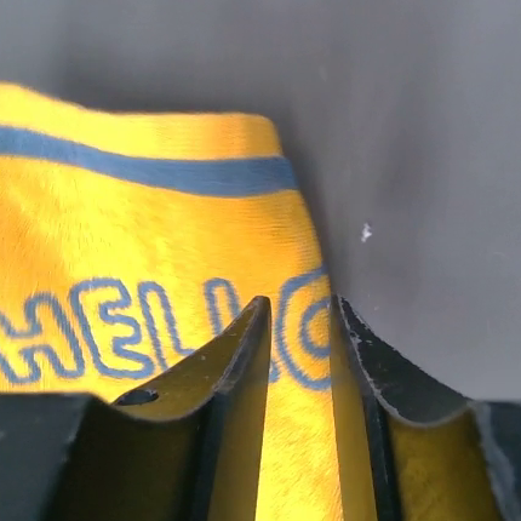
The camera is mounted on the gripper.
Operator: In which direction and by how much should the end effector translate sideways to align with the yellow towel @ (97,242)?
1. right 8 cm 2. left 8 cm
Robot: 2.
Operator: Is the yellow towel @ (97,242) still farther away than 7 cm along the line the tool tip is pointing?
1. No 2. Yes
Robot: 1.
